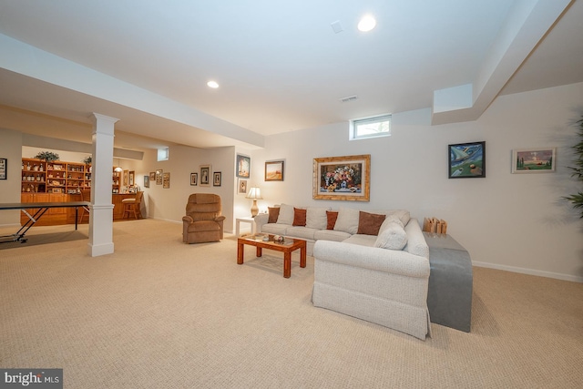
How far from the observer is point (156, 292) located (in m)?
2.52

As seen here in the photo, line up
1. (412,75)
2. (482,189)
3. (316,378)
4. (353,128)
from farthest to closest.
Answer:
(353,128)
(482,189)
(412,75)
(316,378)

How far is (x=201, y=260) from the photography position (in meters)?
3.71

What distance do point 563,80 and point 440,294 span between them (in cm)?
358

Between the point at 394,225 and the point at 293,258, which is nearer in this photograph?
the point at 394,225

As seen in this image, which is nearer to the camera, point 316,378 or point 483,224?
point 316,378

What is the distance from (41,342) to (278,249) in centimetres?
232

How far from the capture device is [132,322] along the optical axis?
196 cm

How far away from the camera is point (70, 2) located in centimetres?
191

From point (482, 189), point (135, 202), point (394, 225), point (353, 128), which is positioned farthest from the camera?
point (135, 202)

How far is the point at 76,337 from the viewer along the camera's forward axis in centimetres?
173

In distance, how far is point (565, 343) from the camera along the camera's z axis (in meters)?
1.80

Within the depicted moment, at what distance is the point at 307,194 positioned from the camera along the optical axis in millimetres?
5371

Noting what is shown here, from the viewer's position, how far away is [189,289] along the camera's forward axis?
2633 mm

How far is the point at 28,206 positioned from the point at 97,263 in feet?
8.21

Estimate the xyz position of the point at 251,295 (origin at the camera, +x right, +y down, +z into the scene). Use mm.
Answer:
(-463, 1181, 2516)

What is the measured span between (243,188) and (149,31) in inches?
166

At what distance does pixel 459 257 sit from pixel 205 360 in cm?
235

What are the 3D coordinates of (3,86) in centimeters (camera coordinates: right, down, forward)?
(-367, -138, 274)

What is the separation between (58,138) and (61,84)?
6012mm

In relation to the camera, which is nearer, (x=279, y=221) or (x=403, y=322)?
(x=403, y=322)

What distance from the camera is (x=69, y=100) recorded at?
312 centimetres

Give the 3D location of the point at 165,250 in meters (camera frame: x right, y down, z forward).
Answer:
(-2.45, 1.10, 4.18)
